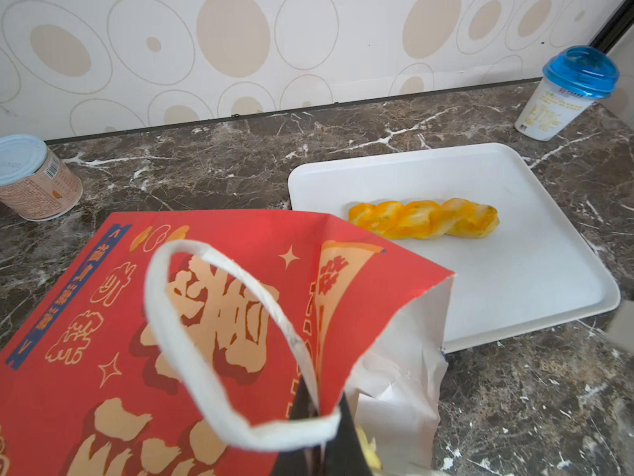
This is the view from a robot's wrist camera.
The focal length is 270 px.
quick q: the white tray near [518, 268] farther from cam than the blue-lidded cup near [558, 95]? Nope
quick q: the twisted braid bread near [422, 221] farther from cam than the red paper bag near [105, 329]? Yep
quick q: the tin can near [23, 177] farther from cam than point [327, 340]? Yep
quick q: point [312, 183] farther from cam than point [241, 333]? Yep
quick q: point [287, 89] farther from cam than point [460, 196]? Yep
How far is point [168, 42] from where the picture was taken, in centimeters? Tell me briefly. Depth: 38 centimeters.
